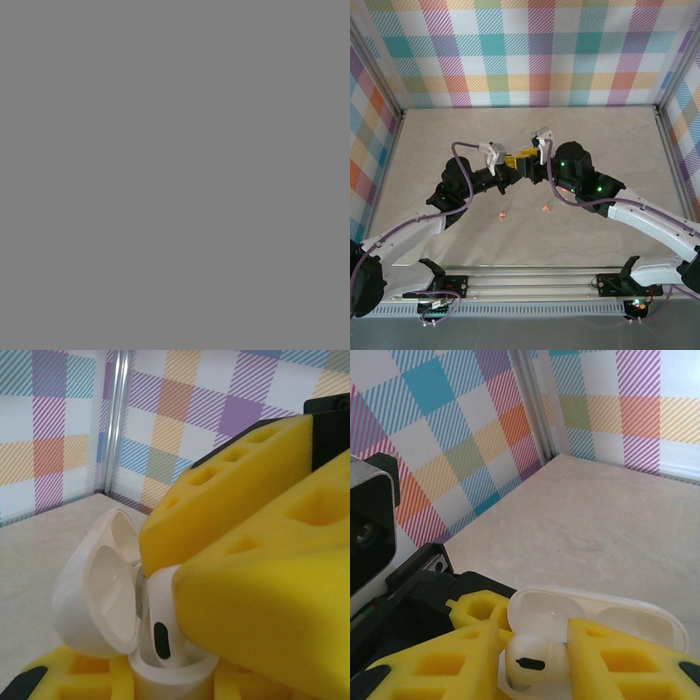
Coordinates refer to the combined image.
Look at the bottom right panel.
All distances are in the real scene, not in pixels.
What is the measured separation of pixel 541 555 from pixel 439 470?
12.60 inches

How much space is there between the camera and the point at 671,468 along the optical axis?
23.91 inches

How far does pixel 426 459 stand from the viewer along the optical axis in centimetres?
64.3

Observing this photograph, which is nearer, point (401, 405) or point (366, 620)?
point (366, 620)

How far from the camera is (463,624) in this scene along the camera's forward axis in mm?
110

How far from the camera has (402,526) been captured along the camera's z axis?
0.658 meters

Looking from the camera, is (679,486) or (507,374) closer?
(679,486)

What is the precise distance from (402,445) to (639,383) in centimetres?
49.2

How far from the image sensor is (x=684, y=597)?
0.407 meters

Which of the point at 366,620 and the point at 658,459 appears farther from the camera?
the point at 658,459

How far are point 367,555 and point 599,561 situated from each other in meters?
0.451

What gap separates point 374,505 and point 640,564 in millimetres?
457

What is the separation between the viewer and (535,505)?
680 millimetres

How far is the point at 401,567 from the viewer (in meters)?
0.138

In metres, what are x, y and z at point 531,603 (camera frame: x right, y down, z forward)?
(0.003, 0.028, 0.104)

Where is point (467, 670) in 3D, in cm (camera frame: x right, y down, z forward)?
(-1.2, 3.1, 6.2)

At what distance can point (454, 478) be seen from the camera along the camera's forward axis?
0.705 meters

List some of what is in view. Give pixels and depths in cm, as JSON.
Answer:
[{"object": "white earbud", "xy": [532, 659], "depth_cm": 8.5}]
